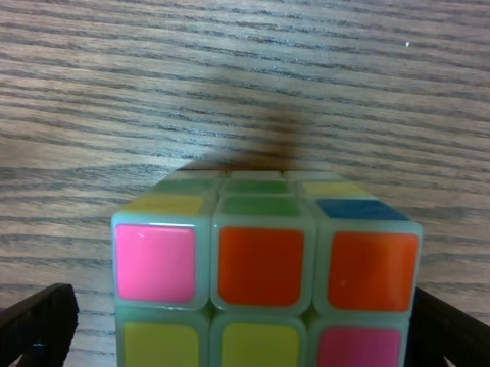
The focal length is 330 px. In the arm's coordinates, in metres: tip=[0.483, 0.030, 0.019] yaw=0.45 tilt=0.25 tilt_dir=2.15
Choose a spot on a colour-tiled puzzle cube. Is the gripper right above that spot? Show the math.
Colour-tiled puzzle cube: pixel (265, 258)
Where the gripper would land: (229, 266)
Gap right in the picture: about 0.008 m
Gap up in the picture: about 0.027 m
Picture right, in the arm's axes = (cos(yaw), sin(yaw)) = (cos(0.45), sin(0.45)) = (0.900, 0.435)
Picture up, in the arm's axes = (-sin(yaw), cos(yaw)) = (-0.435, 0.900)
Move = gap right * picture right + gap up * picture up = 0.008 * (0.900, 0.435) + 0.027 * (-0.435, 0.900) = (-0.005, 0.028) m
New position = tip + move = (0.483, 0.030) + (-0.005, 0.028) = (0.478, 0.058) m
Length of the move = sqrt((-0.005)^2 + 0.028^2) = 0.028 m
Lined up (within 0.02 m)? 0.028 >= 0.02, so no
